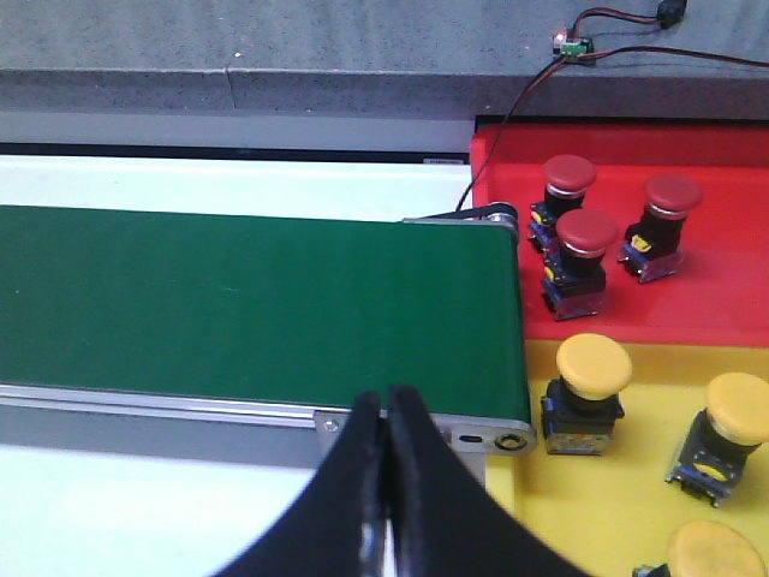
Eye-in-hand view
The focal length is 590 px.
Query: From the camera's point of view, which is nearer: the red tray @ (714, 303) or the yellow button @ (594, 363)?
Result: yellow button
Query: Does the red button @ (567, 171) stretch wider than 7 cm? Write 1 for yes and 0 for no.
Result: 0
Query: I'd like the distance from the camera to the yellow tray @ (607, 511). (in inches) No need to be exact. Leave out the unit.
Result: 13
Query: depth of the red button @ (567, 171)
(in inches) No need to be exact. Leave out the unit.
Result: 17
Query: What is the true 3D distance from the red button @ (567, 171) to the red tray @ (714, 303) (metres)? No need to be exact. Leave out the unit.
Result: 0.14
